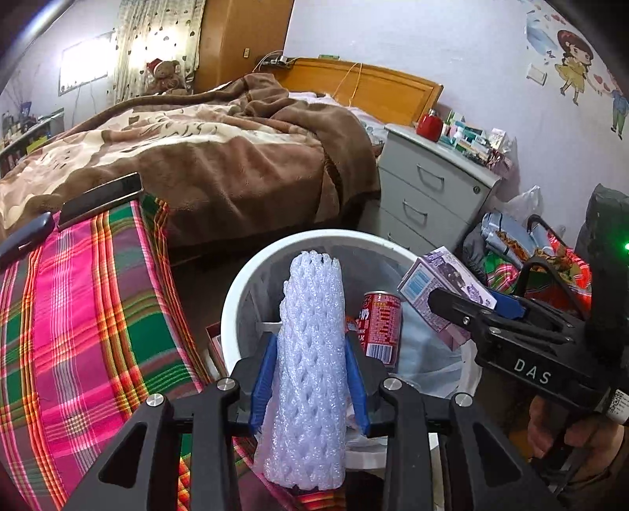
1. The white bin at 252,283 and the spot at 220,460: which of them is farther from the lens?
the white bin at 252,283
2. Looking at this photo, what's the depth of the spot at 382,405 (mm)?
71 mm
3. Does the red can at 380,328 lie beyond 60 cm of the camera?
nope
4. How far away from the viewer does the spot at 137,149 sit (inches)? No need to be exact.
18 in
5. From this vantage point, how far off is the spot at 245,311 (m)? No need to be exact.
0.20 m
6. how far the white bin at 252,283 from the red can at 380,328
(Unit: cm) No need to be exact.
14 cm
